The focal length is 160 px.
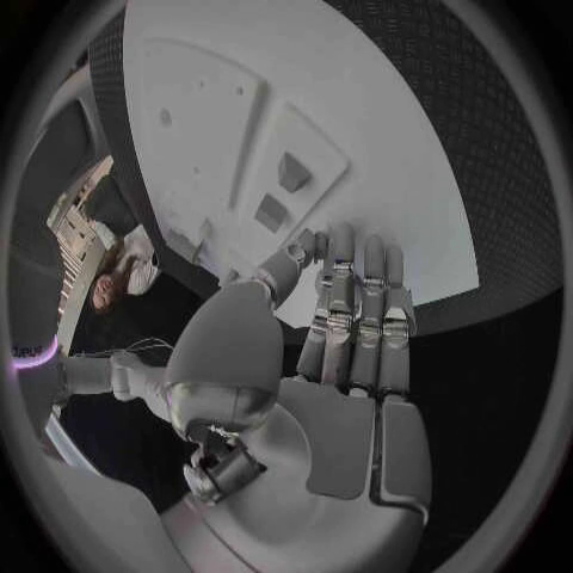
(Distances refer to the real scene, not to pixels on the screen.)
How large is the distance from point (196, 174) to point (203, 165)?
1.8 centimetres

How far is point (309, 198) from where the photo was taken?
0.110 metres

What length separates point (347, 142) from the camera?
7.8cm

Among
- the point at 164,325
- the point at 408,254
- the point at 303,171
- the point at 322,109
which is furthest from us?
the point at 164,325

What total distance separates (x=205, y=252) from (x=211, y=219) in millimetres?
100

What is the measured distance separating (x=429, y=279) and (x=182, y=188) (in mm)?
272

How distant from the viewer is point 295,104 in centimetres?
7.2

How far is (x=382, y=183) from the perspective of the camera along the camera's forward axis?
0.286ft

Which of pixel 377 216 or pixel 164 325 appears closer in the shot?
pixel 377 216

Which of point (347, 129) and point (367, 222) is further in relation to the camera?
point (367, 222)

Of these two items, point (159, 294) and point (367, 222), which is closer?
point (367, 222)

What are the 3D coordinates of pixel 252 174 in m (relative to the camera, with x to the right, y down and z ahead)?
(-0.031, -0.076, 0.124)

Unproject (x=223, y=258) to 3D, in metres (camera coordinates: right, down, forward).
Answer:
(-0.108, -0.037, 0.256)

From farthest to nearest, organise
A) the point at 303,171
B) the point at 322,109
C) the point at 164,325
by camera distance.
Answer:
the point at 164,325, the point at 303,171, the point at 322,109

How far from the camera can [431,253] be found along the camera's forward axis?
4.05 inches

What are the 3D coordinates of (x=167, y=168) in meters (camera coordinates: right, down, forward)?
(-0.133, -0.103, 0.131)

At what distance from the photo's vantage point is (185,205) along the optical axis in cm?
17.2

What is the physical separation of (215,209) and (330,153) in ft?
0.441

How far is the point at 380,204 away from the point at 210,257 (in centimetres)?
26.8

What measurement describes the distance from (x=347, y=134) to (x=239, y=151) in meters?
0.075

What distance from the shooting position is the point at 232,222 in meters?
0.173

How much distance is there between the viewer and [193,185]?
5.58 inches

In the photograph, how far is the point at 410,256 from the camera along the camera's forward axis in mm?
115
